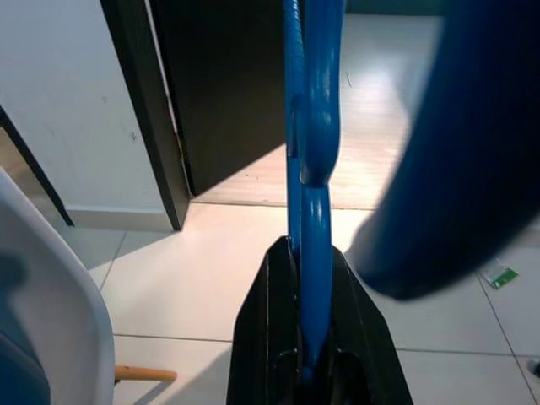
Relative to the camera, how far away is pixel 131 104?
836 millimetres

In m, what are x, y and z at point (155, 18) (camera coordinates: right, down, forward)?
(-0.273, -0.430, 0.810)

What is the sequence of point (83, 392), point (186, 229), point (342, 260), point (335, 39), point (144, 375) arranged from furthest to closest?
1. point (186, 229)
2. point (144, 375)
3. point (83, 392)
4. point (342, 260)
5. point (335, 39)

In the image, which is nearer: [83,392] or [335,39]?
[335,39]

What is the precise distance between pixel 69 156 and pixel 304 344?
3.497 ft

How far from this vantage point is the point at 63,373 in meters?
0.411

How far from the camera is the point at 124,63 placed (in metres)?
0.769

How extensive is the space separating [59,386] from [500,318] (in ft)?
3.426

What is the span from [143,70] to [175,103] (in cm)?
16.5

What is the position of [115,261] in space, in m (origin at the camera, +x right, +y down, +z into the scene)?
(-0.465, 0.188, 1.023)

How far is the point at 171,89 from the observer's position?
3.113ft

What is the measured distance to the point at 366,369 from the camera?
2.42 inches

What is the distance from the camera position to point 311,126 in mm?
62

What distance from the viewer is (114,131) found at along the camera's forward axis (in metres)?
0.884

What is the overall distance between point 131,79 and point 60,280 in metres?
0.551

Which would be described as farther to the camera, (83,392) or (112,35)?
(112,35)

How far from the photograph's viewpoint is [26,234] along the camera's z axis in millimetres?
370

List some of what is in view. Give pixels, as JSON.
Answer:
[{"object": "hanger", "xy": [310, 126]}]
